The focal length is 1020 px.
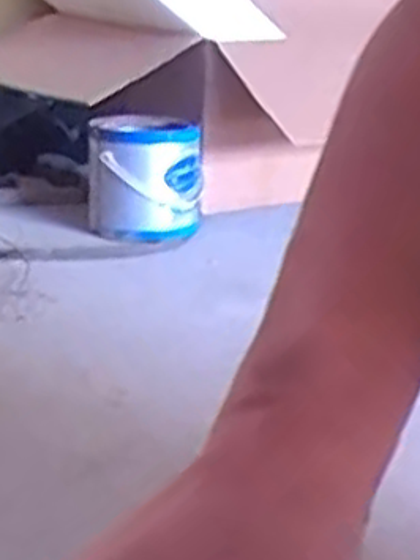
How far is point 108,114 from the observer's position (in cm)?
144.8

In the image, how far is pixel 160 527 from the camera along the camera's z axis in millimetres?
258

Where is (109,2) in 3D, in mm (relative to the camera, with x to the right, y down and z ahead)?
(-153, -424, 1557)

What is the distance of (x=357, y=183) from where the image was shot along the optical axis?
1.167ft

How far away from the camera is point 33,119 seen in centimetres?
178.7

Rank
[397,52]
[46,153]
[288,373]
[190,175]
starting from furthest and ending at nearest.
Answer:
[46,153] → [190,175] → [397,52] → [288,373]

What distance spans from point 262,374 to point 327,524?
0.051 m

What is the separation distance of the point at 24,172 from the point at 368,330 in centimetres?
153.8

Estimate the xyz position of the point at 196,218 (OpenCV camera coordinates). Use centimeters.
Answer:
(-2.0, -8.9, 147.0)

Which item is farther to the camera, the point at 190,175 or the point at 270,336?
the point at 190,175

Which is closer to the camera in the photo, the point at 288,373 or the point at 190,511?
the point at 190,511

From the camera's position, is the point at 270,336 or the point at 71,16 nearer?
the point at 270,336

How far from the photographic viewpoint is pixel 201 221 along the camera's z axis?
57.96 inches

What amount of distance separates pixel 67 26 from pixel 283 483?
1.381m

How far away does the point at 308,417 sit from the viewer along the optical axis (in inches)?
10.89

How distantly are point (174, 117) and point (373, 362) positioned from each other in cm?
126.2

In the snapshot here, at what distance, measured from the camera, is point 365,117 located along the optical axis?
37.0 centimetres

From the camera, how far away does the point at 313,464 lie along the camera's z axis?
269 mm

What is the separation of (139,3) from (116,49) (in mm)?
111

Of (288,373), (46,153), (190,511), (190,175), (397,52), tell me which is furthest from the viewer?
(46,153)

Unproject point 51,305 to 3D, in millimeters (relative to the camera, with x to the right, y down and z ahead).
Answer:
(-177, 28, 1135)

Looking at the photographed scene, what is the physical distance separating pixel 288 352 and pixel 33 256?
40.52 inches

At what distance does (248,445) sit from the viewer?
0.907 ft
